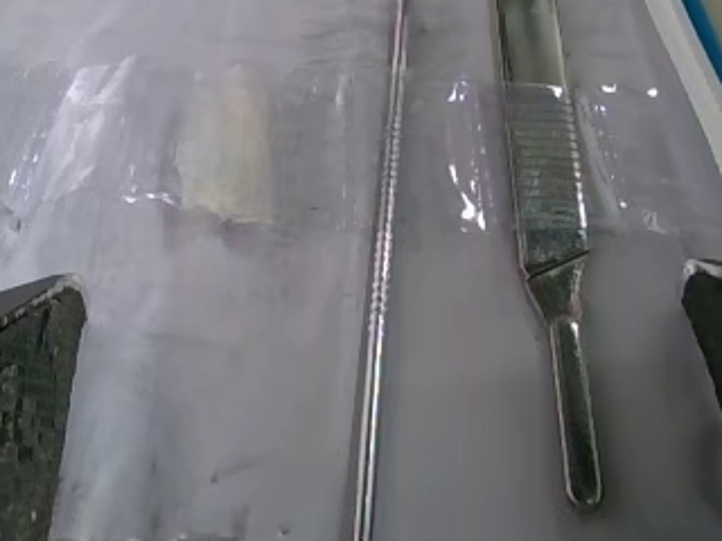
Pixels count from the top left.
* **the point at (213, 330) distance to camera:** 10.7 centimetres
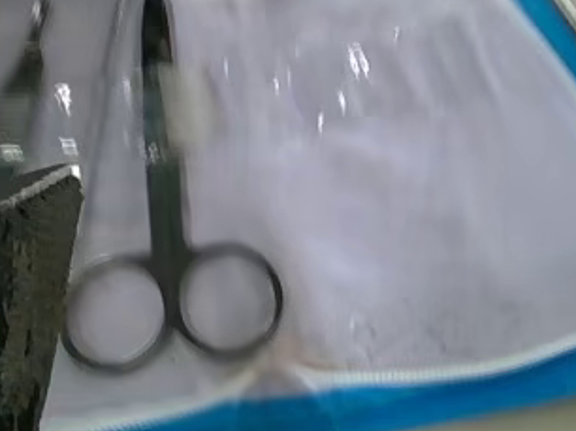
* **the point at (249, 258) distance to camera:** 17.3 centimetres
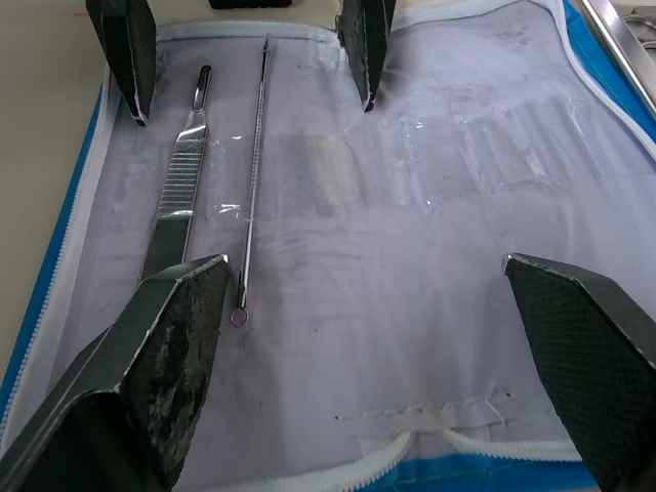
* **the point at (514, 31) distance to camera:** 15.2 centimetres
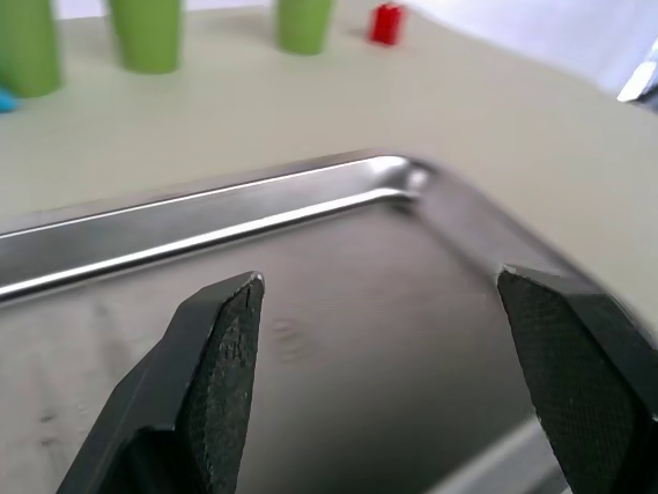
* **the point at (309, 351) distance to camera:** 20.2 centimetres
